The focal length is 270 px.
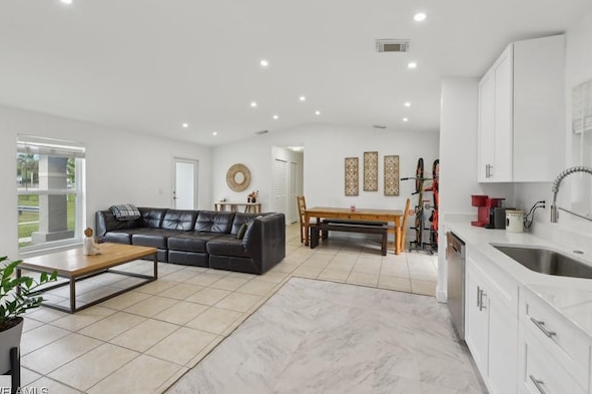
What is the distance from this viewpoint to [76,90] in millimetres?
3708

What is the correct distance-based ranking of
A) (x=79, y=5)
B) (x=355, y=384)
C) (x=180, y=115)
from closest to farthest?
(x=355, y=384)
(x=79, y=5)
(x=180, y=115)

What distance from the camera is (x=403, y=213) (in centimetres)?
547

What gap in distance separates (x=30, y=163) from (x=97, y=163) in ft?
3.12

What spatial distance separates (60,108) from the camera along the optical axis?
4251 mm

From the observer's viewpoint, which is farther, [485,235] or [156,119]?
[156,119]

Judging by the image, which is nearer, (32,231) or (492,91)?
(492,91)

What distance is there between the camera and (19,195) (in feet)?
13.6

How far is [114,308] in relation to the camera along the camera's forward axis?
283cm

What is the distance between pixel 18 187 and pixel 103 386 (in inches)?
157

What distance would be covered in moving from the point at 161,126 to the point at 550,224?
6299 millimetres

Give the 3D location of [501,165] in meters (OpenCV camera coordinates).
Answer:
(1.76, -0.27, 2.33)

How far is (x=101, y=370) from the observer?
75.0 inches

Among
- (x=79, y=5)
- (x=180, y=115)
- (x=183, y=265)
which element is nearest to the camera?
(x=79, y=5)

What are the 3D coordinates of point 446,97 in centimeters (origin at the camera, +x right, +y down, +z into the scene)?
(170, -113, 306)

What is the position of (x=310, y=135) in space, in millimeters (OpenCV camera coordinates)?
(358, -1549, 6885)

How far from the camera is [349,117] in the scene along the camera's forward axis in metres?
5.79

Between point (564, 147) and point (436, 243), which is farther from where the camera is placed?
point (436, 243)

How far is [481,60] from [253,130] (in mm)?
5269

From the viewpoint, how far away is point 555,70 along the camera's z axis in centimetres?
203

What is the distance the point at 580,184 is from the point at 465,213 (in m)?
1.22

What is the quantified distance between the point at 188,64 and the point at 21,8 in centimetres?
143

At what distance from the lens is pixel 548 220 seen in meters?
2.19
